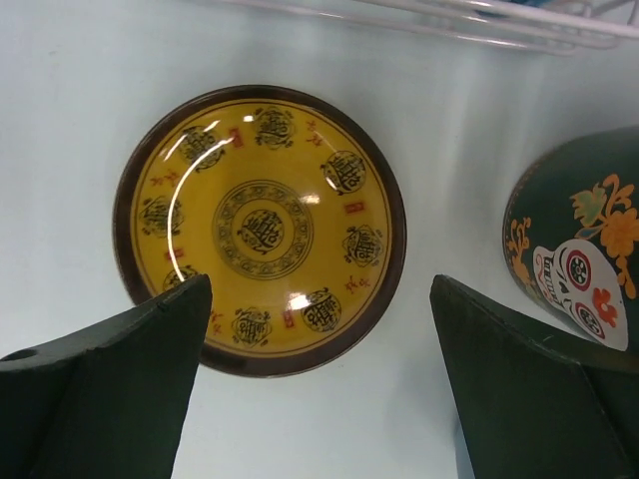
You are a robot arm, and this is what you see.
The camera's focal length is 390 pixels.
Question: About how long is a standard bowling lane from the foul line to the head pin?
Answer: It is about 18.3 metres, or 60 feet, long.

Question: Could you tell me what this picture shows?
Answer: A yellow-brown plate with a dark rim and decorative emblems lies on a white surface, with a dark green flower-patterned object to its right, part of a white wire rack at the top and two dark gripper fingers reaching in from below.

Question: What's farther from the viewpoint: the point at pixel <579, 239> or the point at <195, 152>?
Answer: the point at <195, 152>

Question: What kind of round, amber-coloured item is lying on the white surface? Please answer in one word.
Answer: Plate

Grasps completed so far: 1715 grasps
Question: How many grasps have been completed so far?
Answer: So far, 1715 grasps have been completed.

